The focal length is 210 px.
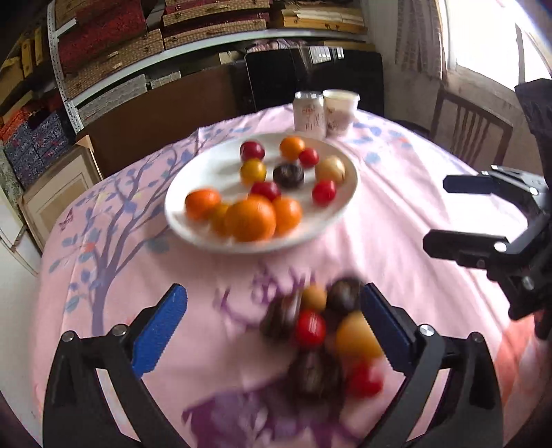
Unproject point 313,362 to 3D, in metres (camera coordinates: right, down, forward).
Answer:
(0.029, 0.096, 0.127)

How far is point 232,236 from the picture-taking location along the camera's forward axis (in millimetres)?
186

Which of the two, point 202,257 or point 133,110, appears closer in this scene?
point 202,257

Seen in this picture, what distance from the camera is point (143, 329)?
0.210 ft

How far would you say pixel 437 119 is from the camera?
562 mm

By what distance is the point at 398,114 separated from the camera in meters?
1.191

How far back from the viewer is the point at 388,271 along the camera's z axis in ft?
0.610

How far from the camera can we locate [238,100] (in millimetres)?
937

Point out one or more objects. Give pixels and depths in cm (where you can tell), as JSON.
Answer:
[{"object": "wooden chair", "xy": [472, 128]}, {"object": "paper cup", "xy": [340, 110], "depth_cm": 34.2}, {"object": "white plate", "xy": [193, 226], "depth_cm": 23.6}, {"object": "drink can", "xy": [309, 112], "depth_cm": 33.8}]

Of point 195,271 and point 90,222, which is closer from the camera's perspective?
point 195,271

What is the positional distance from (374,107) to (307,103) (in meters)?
1.216

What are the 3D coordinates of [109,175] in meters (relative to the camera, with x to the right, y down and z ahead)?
(-0.834, -0.263, 0.822)

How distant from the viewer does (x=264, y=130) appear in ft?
1.431

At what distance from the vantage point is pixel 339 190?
0.252 meters

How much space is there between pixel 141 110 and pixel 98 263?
2.896 ft

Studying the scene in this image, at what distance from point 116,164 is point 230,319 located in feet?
3.502

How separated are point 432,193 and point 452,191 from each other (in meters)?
0.115

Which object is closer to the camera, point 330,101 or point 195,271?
point 195,271
